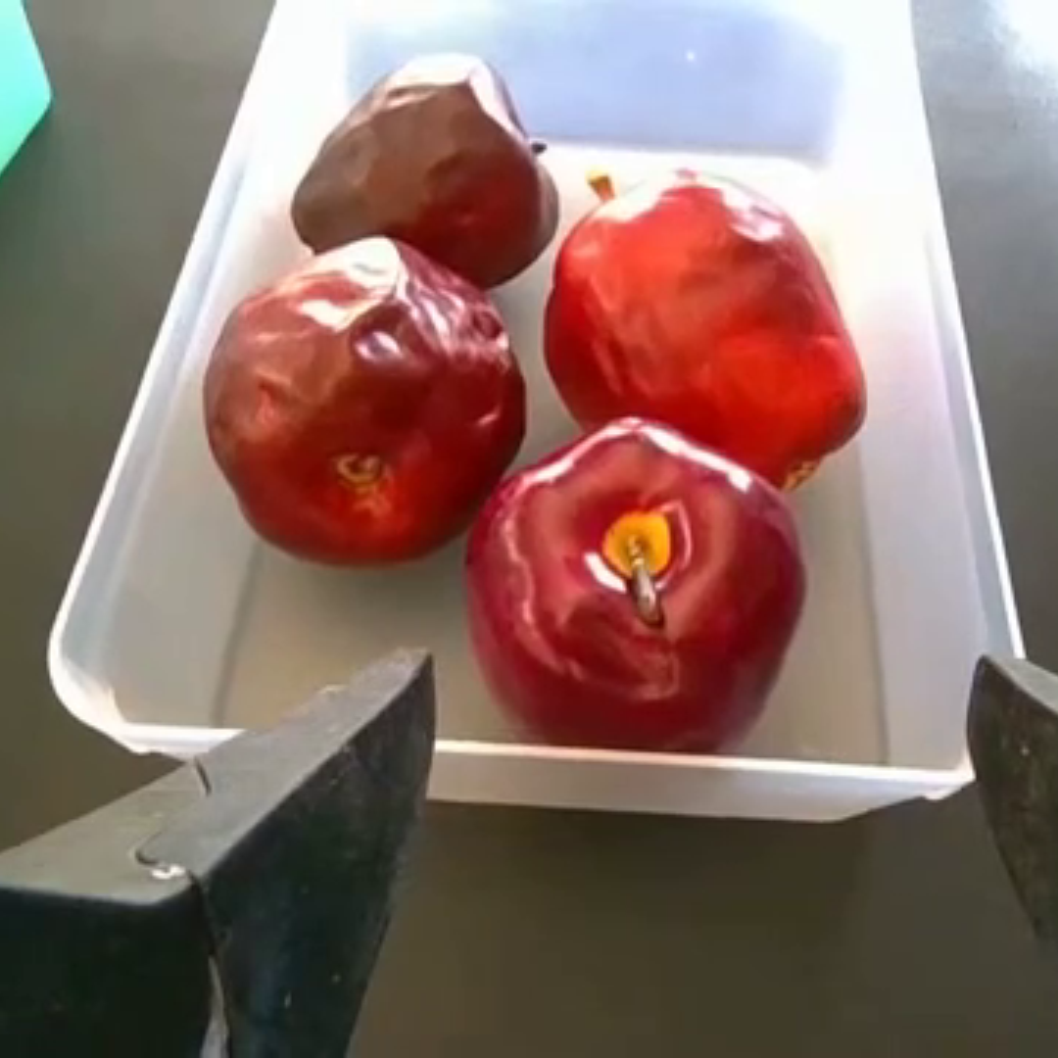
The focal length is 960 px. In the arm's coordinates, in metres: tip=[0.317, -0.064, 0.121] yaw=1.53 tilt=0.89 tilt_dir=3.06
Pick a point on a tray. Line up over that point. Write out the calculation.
Tray: pixel (530, 771)
Going straight down, the gripper lands at: (613, 908)
Offset right in the image ≈ -0.019 m
Offset up in the image ≈ 0.019 m
Image right, in the arm's axes = (cos(yaw), sin(yaw)) = (cos(1.53), sin(1.53)) = (0.041, 0.999)
Image up, in the arm's axes = (-sin(yaw), cos(yaw)) = (-0.999, 0.041)
Move = offset right × image right + offset up × image up = -0.019 × (0.041, 0.999) + 0.019 × (-0.999, 0.041) = (-0.020, -0.018) m
Goal = tip + move = (0.317, -0.064) + (-0.020, -0.018) = (0.297, -0.082) m
Distance to move = √((-0.020)² + (-0.018)²) = 0.027 m
Already lined up (within 0.02 m)? 0.027 ≥ 0.02, so no
